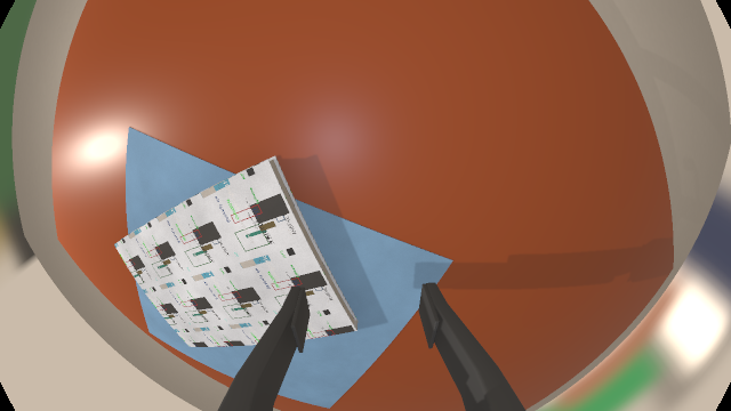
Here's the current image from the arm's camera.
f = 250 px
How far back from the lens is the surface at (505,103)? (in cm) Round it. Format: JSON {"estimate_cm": 14}
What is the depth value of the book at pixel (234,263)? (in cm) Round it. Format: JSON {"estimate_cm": 17}
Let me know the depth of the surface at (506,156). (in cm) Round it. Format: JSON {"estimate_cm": 15}
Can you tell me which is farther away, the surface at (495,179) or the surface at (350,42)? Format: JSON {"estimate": "surface at (495,179)"}
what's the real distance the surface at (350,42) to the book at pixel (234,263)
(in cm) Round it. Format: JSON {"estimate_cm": 17}
